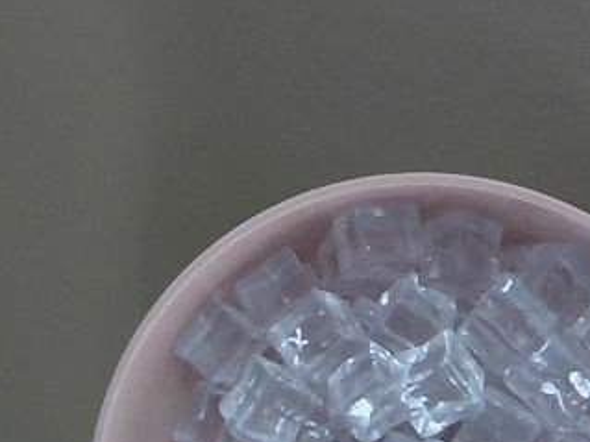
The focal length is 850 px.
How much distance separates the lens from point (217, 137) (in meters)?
0.36

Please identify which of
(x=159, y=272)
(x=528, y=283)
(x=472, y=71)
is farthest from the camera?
(x=159, y=272)

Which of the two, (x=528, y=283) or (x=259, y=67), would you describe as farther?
(x=259, y=67)

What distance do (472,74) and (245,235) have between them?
13.2 cm

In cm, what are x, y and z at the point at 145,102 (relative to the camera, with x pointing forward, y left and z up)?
(36.4, 6.4, 5.0)

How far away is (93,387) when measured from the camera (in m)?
0.38

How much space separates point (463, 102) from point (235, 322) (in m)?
0.13

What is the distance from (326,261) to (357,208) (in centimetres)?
2.3

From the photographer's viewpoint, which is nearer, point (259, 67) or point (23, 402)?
point (259, 67)

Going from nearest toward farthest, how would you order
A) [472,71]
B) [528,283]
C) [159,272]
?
[528,283]
[472,71]
[159,272]

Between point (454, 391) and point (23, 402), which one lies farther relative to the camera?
point (23, 402)

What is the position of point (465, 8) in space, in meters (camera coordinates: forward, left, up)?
(0.339, -0.069, 0.086)

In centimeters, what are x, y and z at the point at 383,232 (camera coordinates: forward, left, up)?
(28.2, -2.9, -0.4)

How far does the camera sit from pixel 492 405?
0.28 m

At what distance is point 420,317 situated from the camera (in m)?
0.28

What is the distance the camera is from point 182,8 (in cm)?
35.9

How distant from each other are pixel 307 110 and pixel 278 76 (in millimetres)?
19

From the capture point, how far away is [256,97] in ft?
1.17

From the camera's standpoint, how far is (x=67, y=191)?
373 millimetres

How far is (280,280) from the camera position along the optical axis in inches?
11.39

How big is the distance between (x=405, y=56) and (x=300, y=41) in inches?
1.75

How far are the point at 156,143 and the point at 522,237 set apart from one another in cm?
16.5

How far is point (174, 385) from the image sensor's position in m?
0.29
